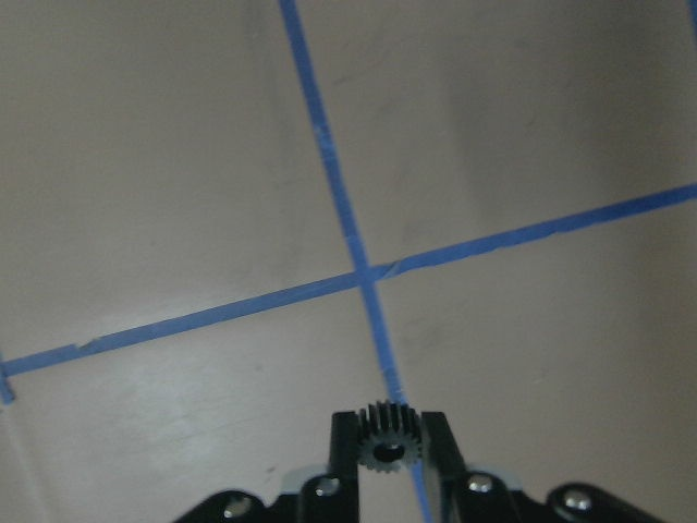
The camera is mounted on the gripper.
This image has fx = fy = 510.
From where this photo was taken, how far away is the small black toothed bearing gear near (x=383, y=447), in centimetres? The camera is 15.7 centimetres from the small black toothed bearing gear near (x=383, y=447).
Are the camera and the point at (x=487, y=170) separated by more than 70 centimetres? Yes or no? No
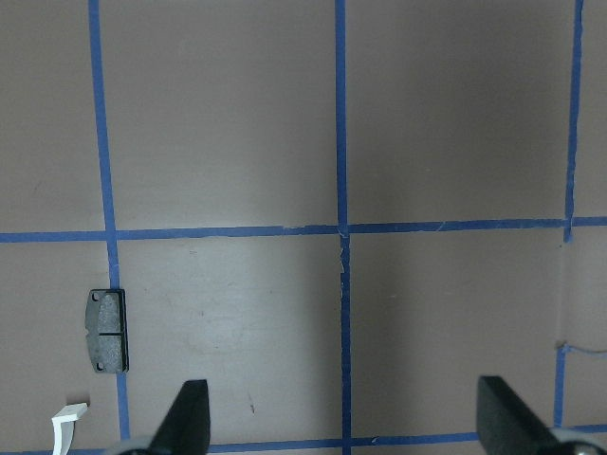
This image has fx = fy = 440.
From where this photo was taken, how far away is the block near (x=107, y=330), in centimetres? The camera is 45.5 centimetres from the block near (x=107, y=330).
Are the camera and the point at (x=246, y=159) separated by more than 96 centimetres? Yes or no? No
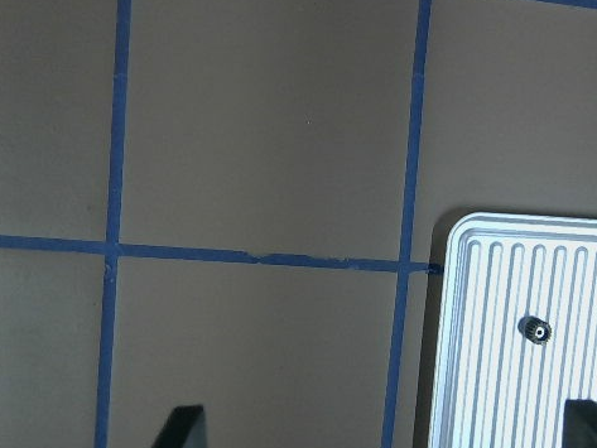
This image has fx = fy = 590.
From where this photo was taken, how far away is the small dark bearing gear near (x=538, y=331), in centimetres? The camera is 51.2 centimetres from the small dark bearing gear near (x=538, y=331).
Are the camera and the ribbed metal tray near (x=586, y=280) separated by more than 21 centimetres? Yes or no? Yes
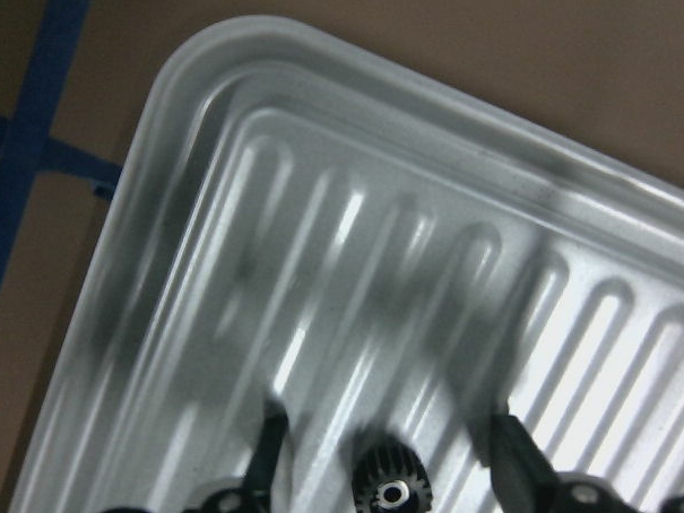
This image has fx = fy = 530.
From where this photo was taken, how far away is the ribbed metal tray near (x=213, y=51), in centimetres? The camera is 12.7 centimetres from the ribbed metal tray near (x=213, y=51).
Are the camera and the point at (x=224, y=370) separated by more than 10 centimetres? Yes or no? Yes
